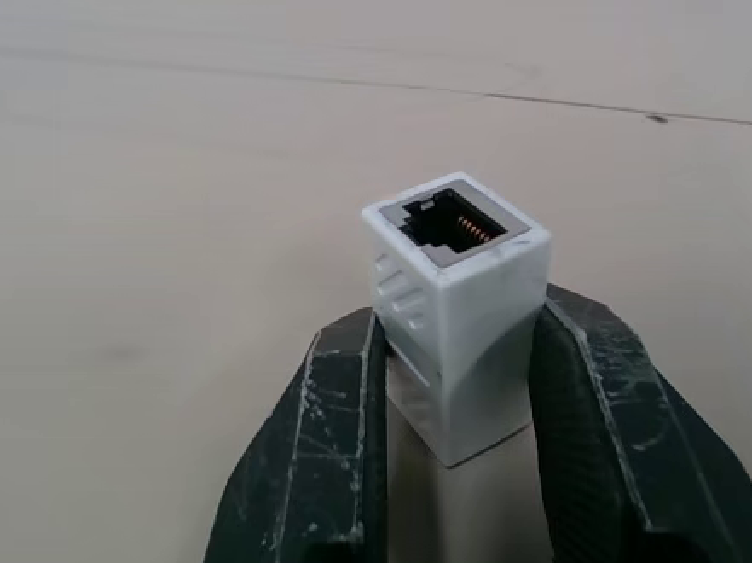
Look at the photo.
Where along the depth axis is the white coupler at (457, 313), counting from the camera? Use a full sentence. From the viewpoint of this photo, the white coupler at (457, 313) is 8.1 centimetres away.
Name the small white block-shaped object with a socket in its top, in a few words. an RJ45 Ethernet coupler
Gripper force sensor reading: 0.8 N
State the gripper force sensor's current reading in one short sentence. The gripper force sensor reads 0.8 N.
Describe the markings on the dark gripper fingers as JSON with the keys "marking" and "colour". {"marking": "scratches and scuffs", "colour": "whitish"}
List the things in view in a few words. white Ethernet coupler, two dark gripper fingers, pale surface
